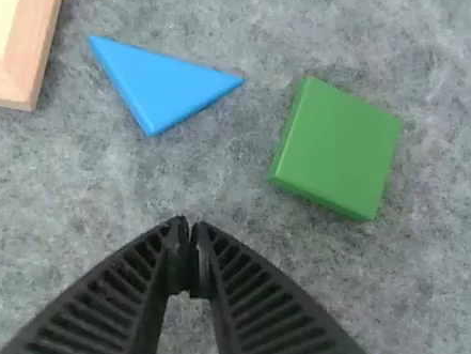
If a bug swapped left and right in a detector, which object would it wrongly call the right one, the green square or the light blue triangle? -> The light blue triangle
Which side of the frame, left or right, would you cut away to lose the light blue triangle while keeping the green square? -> Left
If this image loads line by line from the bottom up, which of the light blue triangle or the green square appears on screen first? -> The green square
